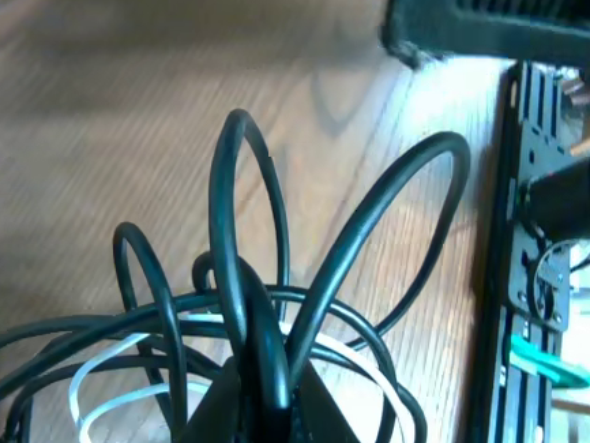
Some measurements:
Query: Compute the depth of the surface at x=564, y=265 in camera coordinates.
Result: From the lens, the surface at x=564, y=265 is about 39 centimetres away.
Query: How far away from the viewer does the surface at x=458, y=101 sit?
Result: Along the camera's viewing axis, the surface at x=458, y=101 is 45 centimetres out.
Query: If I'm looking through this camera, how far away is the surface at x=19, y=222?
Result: The surface at x=19, y=222 is at a depth of 23 centimetres.
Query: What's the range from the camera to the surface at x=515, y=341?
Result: The z-distance from the camera to the surface at x=515, y=341 is 34 centimetres.
